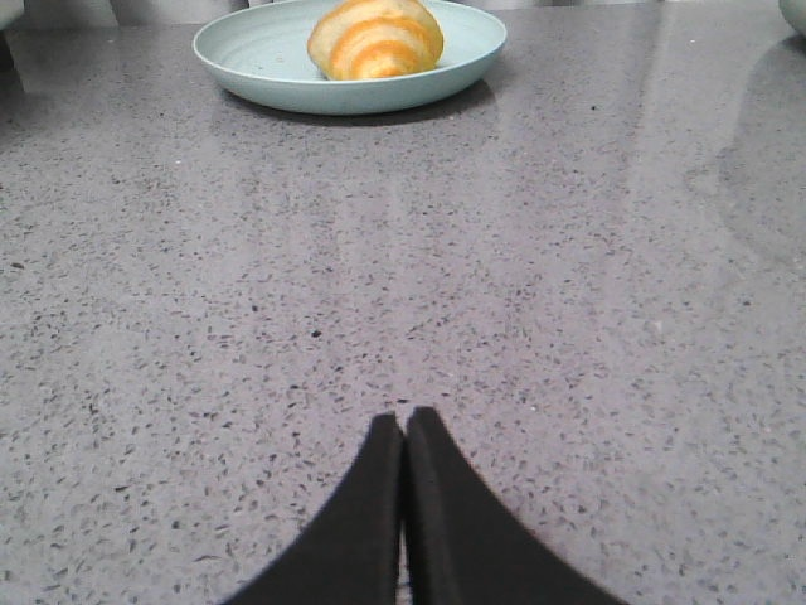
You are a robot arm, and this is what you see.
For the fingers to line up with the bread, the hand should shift 2 cm left.
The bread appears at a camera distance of 36 cm.
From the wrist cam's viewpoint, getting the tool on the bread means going up.
